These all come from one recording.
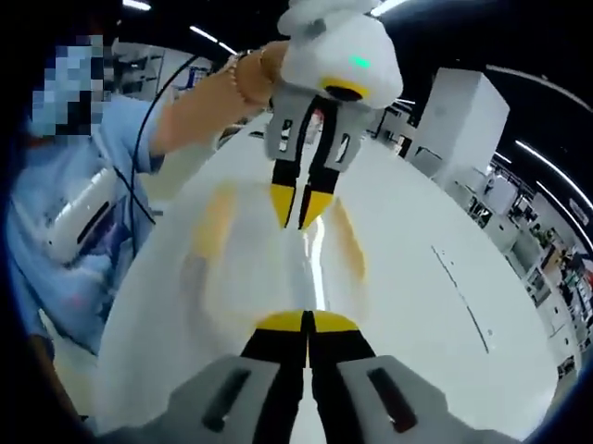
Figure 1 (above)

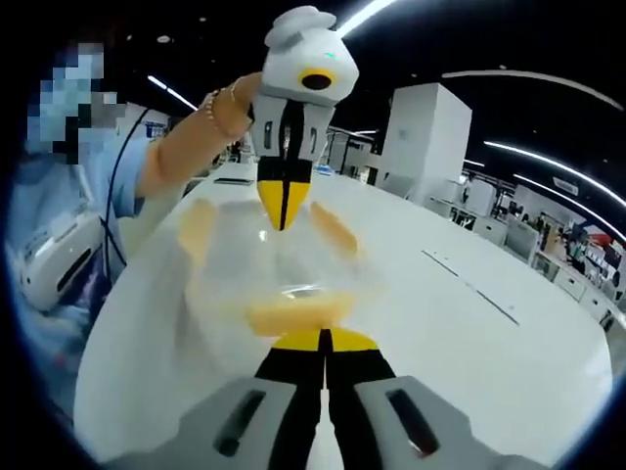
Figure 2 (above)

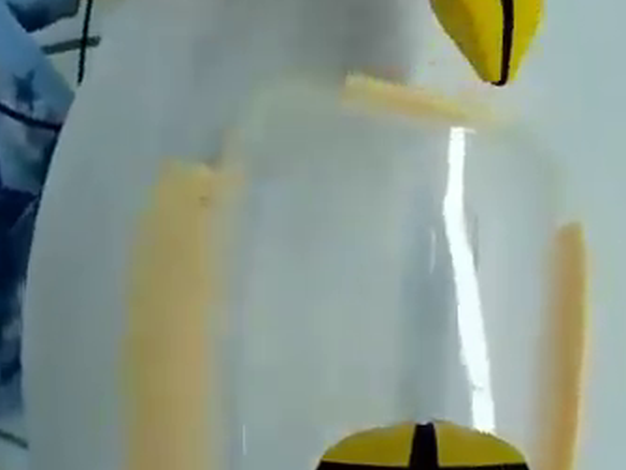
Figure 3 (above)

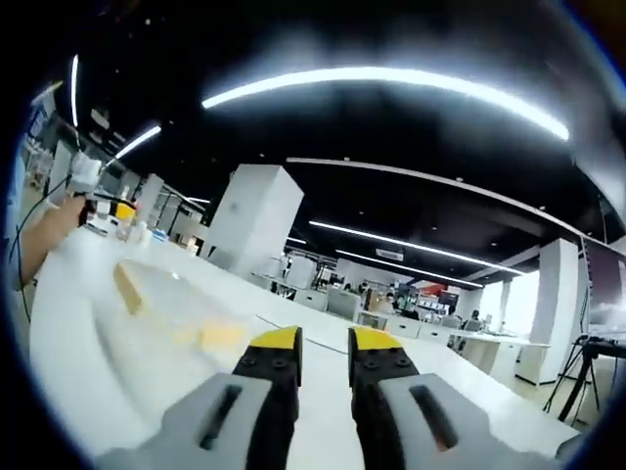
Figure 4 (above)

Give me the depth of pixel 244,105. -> In camera coordinates, pixel 244,105 has a depth of 222.1 cm.
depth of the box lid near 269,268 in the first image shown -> The distance from the camera to the box lid near 269,268 in the first image shown comes out to 24.6 cm.
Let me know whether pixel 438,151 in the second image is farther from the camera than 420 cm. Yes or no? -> no
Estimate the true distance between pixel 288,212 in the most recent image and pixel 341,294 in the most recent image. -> Taking depth into account, pixel 288,212 in the most recent image and pixel 341,294 in the most recent image are 208.7 cm apart.
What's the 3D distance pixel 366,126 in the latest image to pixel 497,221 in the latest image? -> The estimated distance from pixel 497,221 in the latest image to pixel 366,126 in the latest image is 265.9 cm.
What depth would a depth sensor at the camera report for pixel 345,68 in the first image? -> Looking through the camera, pixel 345,68 in the first image is about 6.6 cm away.
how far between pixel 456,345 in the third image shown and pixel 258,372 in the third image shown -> The straight-line distance between pixel 456,345 in the third image shown and pixel 258,372 in the third image shown is 10.4 cm.
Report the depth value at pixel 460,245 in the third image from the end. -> Pixel 460,245 in the third image from the end lies at roughly 55.6 cm from the camera.
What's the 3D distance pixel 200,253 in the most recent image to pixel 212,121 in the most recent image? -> From pixel 200,253 in the most recent image to pixel 212,121 in the most recent image it is 227.3 cm.
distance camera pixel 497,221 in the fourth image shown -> The range from the camera to pixel 497,221 in the fourth image shown is 257.0 cm.
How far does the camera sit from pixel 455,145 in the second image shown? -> Pixel 455,145 in the second image shown appears at a camera distance of 255.0 cm.
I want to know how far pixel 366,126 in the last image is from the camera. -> The image puts pixel 366,126 in the last image at a depth of 216.3 cm.
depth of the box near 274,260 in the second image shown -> The depth of the box near 274,260 in the second image shown is 29.1 cm.
